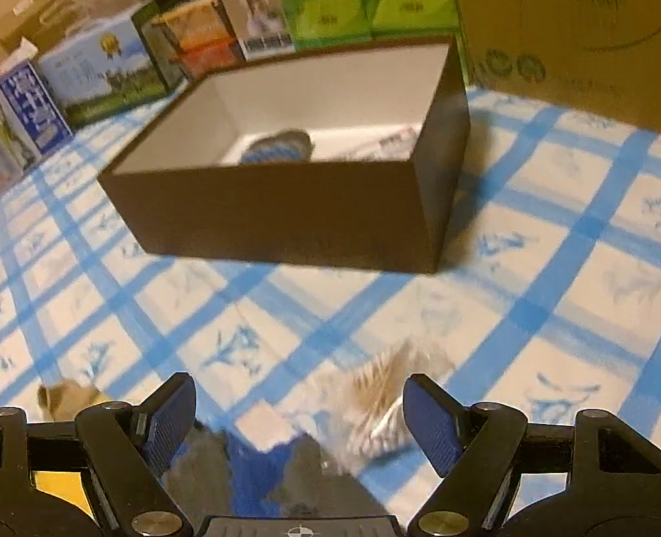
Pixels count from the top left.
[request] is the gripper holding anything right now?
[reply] no, its fingers are open and there's nothing gripped between them.
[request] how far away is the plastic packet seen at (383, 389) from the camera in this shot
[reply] It's 31.8 centimeters away.
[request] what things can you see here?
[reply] an open brown box, a clear crinkly packet, grey and blue fabric, some colourful boxes, a cardboard box, a blue and white cloth
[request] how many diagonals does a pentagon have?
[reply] five
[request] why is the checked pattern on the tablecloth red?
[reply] it isn't red, the pattern on the cloth is blue on white.
